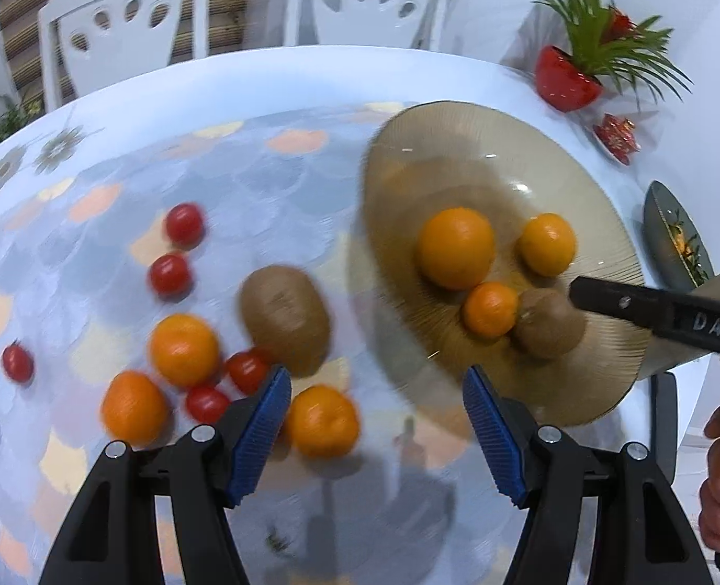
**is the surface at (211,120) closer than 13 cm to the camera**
no

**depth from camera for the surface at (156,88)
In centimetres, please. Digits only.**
28.6

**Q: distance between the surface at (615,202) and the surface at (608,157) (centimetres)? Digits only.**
18.2

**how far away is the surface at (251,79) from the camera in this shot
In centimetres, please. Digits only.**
31.8

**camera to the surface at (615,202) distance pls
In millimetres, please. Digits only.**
410

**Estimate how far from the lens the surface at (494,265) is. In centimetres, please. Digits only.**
26.3

